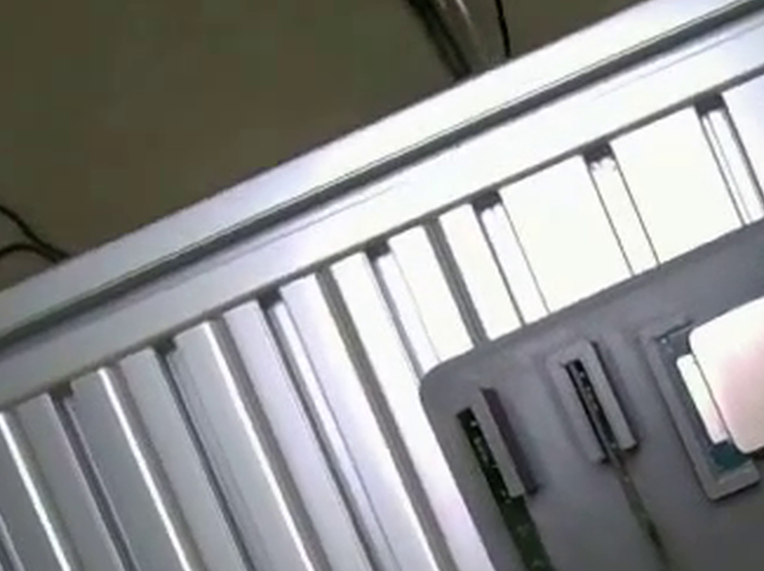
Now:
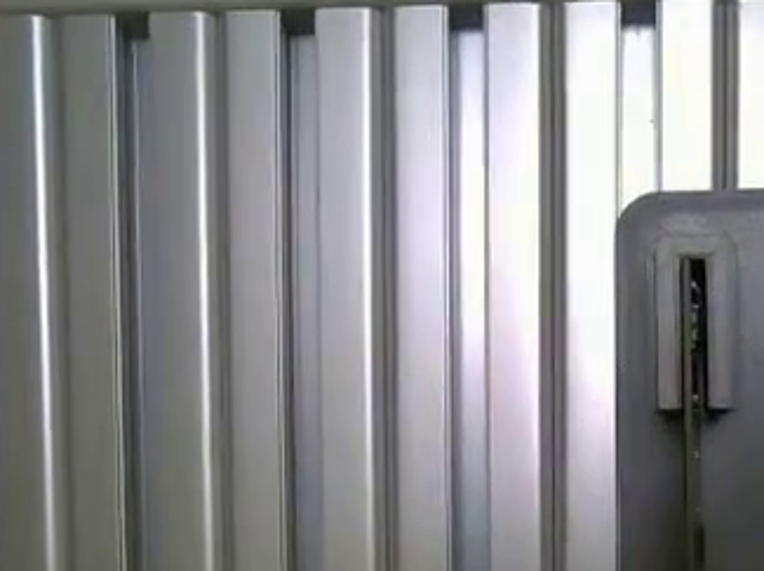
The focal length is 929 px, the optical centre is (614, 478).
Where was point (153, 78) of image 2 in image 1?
[90, 424]
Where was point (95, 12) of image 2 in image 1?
[35, 395]
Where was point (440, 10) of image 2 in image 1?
[252, 304]
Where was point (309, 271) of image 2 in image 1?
[239, 506]
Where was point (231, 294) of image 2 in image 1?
[196, 542]
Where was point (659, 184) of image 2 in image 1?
[438, 358]
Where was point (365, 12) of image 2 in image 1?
[205, 326]
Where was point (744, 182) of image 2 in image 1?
[491, 332]
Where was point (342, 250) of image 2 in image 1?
[254, 484]
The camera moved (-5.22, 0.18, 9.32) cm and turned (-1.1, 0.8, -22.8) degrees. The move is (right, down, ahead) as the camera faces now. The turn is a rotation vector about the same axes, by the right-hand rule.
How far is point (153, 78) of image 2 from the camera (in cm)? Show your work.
Match in image 1: (90, 424)
Lens distortion: small
With the camera's turn undone = (90, 424) rotated by (1.1, -0.8, 22.8) degrees = (138, 202)
Disparity in y = 202 − 78 = 124 px
Pixels from centre = 202 − 478 = -276 px
Depth = (focal length × move down − pixels from centre × move ahead) / disparity = (929 × 0.18 − (-276) × 9.32) / 124 = (167.22 − (-2572.32)) / 124 = 2739.54 / 124 = 22.1 cm
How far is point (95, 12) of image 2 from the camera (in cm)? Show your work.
Match in image 1: (35, 395)
Lens distortion: too large to triangulate
Depth by eye ≈ 21.9 cm
